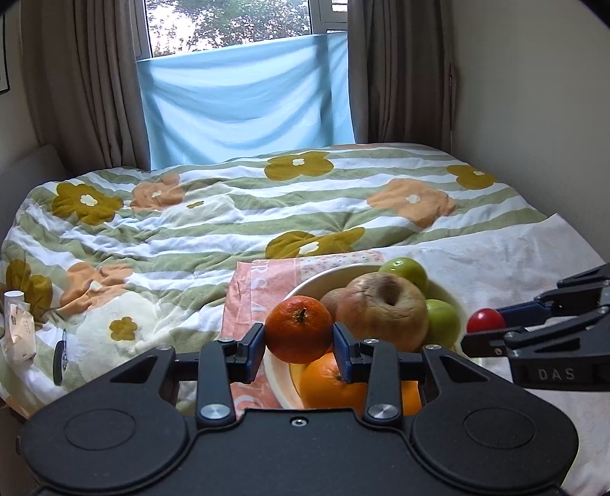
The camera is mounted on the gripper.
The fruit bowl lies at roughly 8.8 inches from the camera.
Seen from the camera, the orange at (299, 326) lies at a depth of 5.3 inches.
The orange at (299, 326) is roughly 1.3 inches across.
